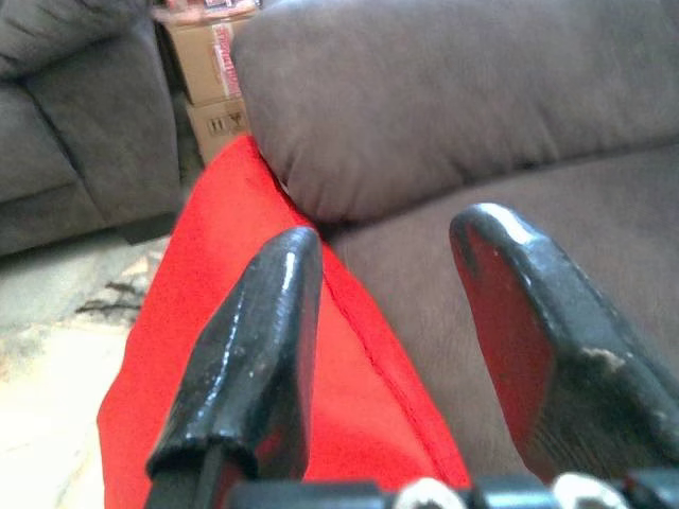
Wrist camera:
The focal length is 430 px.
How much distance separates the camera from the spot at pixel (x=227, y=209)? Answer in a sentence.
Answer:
Measured from the camera, the spot at pixel (x=227, y=209) is 13.9 inches away.
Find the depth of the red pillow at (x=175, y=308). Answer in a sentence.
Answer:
The estimated depth of the red pillow at (x=175, y=308) from the camera is 14.1 inches.
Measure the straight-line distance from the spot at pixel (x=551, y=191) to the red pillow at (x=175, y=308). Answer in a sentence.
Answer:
In the real scene, the spot at pixel (x=551, y=191) and the red pillow at (x=175, y=308) are separated by 13.4 inches, point to point.
